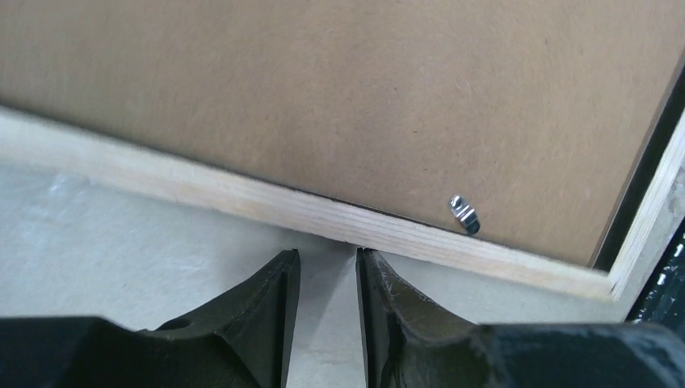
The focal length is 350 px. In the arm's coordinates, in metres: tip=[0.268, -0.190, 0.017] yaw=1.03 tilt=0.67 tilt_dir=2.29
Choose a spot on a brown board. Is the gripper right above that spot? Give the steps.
Brown board: at (388, 104)
Where the gripper would land: (327, 252)
Error right in the image ≈ 0.023 m
Error up in the image ≈ 0.063 m
Image right, in the arm's axes = (cos(yaw), sin(yaw)) = (cos(1.03), sin(1.03)) = (0.515, 0.857)
Image up, in the arm's axes = (-sin(yaw), cos(yaw)) = (-0.857, 0.515)
Move = error right × image right + error up × image up = 0.023 × (0.515, 0.857) + 0.063 × (-0.857, 0.515) = (-0.042, 0.052) m
Goal = tip + move = (0.268, -0.190) + (-0.042, 0.052) = (0.226, -0.138) m
Distance to move = √((-0.042)² + 0.052²) = 0.067 m
Lined up (within 0.02 m)? 0.067 ≥ 0.02, so no
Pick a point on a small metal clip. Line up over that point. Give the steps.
Small metal clip: at (462, 210)
Where the gripper would land: (327, 252)
Error right in the image ≈ 0.061 m
Error up in the image ≈ 0.017 m
Image right, in the arm's axes = (cos(yaw), sin(yaw)) = (cos(1.03), sin(1.03)) = (0.515, 0.857)
Image up, in the arm's axes = (-sin(yaw), cos(yaw)) = (-0.857, 0.515)
Move = error right × image right + error up × image up = 0.061 × (0.515, 0.857) + 0.017 × (-0.857, 0.515) = (0.017, 0.061) m
Goal = tip + move = (0.268, -0.190) + (0.017, 0.061) = (0.285, -0.129) m
Distance to move = √(0.017² + 0.061²) = 0.063 m
Already lined up (within 0.02 m)? 0.063 ≥ 0.02, so no
